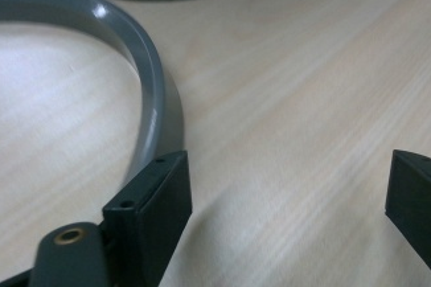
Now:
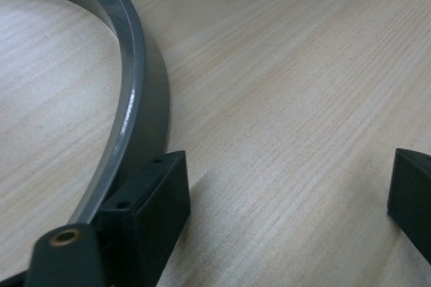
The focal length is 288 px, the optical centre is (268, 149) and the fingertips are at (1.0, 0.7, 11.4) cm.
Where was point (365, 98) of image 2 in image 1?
[366, 131]
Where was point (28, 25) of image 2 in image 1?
[56, 60]
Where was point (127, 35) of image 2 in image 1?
[146, 65]
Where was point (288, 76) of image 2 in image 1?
[294, 109]
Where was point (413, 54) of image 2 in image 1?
[411, 90]
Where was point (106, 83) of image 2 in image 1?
[125, 115]
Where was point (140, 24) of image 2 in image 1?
[159, 58]
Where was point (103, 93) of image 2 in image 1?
[123, 123]
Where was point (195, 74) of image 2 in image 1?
[207, 107]
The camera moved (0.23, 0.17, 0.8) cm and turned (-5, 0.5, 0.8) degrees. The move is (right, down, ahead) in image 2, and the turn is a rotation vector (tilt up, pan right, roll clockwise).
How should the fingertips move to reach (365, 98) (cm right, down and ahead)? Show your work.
Match in image 1: (366, 131)
Lens distortion: small
With the camera's turn undone = (366, 131) rotated by (5, -0.5, -0.8) degrees = (364, 104)
Disparity in y = 104 - 98 = 6 px, too small to triangulate
Depth ≈ 13.1 cm
Right of the camera = (x - centre x) · depth / focal length = (365 - 268) · 13.1 / 288 = 4.4 cm
Down from the camera = (y - centre y) · depth / focal length = (98 - 149) · 13.1 / 288 = -2.3 cm
From the fingertips = (right, down, depth) - fingertips = (4.4, -2.3, 13.1) - (1.0, 0.7, 11.4) = (3.4, -3.0, 1.7) cm
Between the fingers? no
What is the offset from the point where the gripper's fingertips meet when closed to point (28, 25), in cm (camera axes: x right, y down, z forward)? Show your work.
Match in image 1: (56, 60)
Lens distortion: small
With the camera's turn undone = (56, 60) rotated by (5, -0.5, -0.8) degrees = (44, 34)
Disparity in x = 44 - 28 = 16 px
Pixels from centre = 44 - 268 = -224 px
Depth = (focal length · move right - pixels from centre · move ahead) / disparity = (288 · 0.23 - (-224) · 0.8) / 16 = (66.24 - (-179.2)) / 16 = 245.44 / 16 = 15.3 cm
Right of the camera ≈ -12.9 cm
Down from the camera ≈ -6.7 cm
From the fingertips = (right, down, depth) - fingertips = (-12.9, -6.7, 15.3) - (1.0, 0.7, 11.4) = (-13.9, -7.4, 3.9) cm
Between the fingers? no
